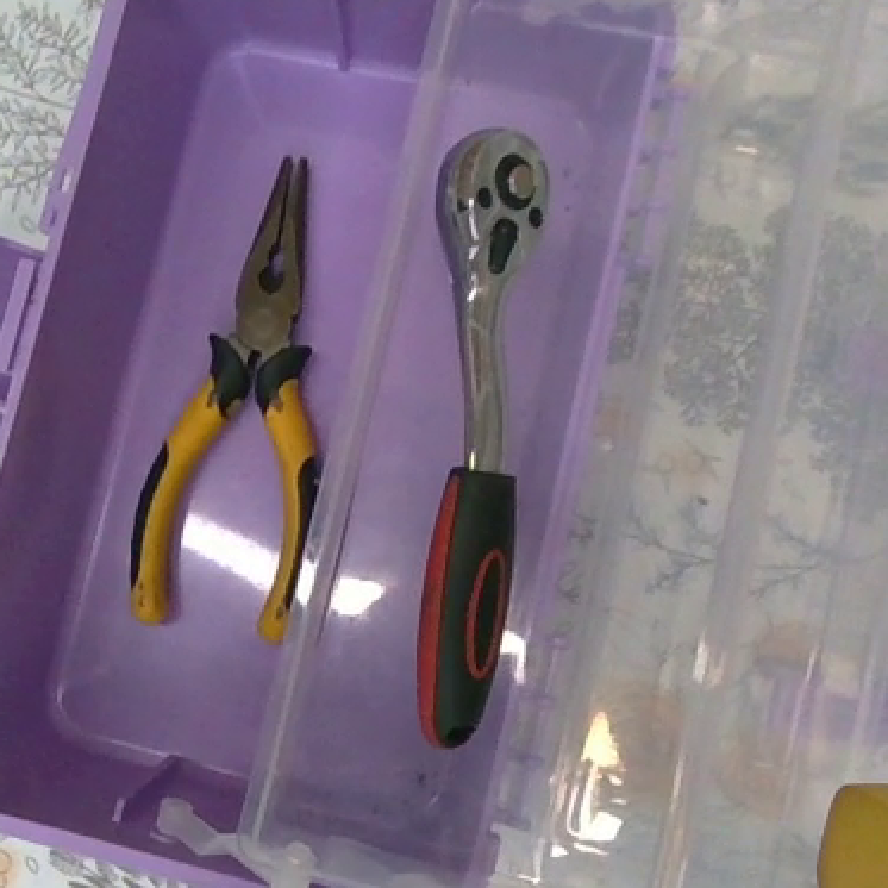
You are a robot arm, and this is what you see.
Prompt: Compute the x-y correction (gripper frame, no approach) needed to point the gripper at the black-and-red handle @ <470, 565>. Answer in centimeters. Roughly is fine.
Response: 3 to the right, then 4 down

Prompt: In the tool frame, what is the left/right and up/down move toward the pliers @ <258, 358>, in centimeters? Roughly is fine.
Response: 3 to the left, then 2 down

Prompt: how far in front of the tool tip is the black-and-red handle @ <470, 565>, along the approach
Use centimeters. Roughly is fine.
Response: 12

